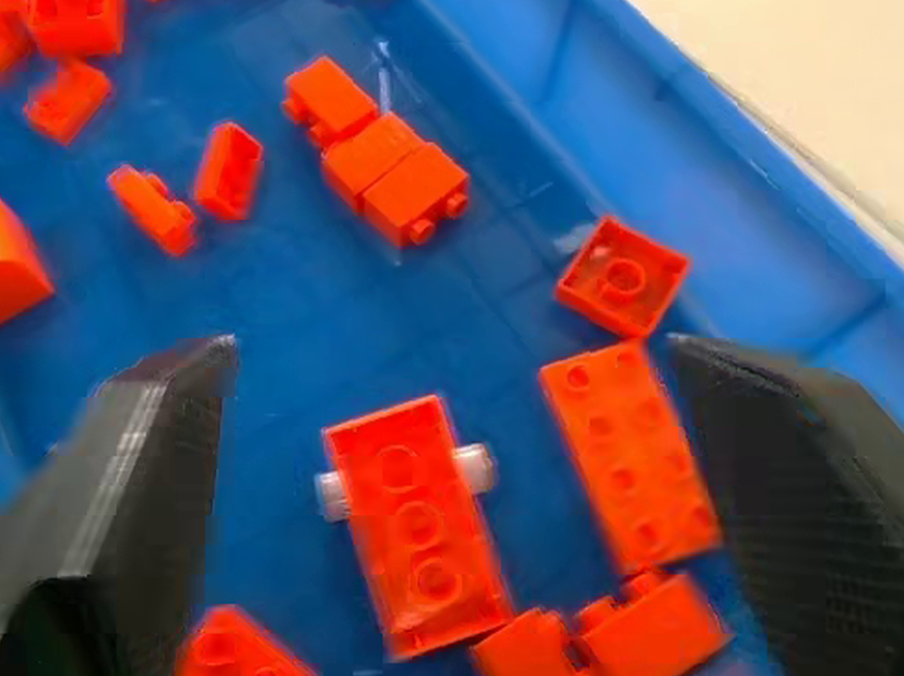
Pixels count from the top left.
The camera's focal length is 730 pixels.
[request] Tell me if the long orange brick seen at (x=416, y=519) would slide into a 1.4 centimeters opening without touching the sides.
A: No B: Yes
[reply] A: No
[request] What would the long orange brick seen at (x=416, y=519) measure tip to tip?
A: 2.7 centimeters B: 5.5 centimeters
[reply] B: 5.5 centimeters
[request] Range to the silver battery seen at (x=472, y=460)?
A: 27.5 centimeters B: 18.0 centimeters C: 41.9 centimeters
[reply] B: 18.0 centimeters
